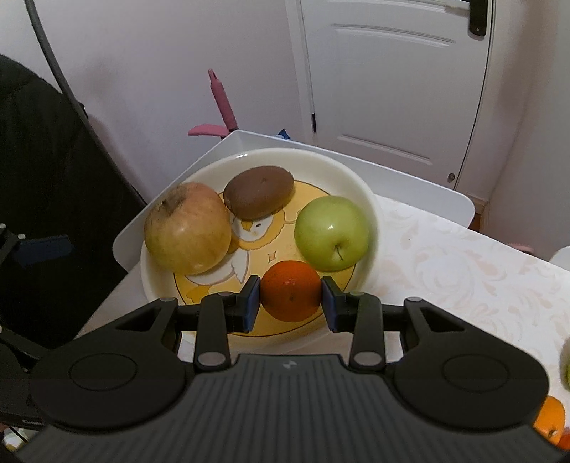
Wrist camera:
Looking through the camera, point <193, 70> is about 69 cm away.
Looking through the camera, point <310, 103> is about 122 cm away.
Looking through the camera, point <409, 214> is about 23 cm away.
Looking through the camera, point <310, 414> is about 4 cm away.
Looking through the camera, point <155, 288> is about 18 cm away.
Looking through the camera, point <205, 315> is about 8 cm away.
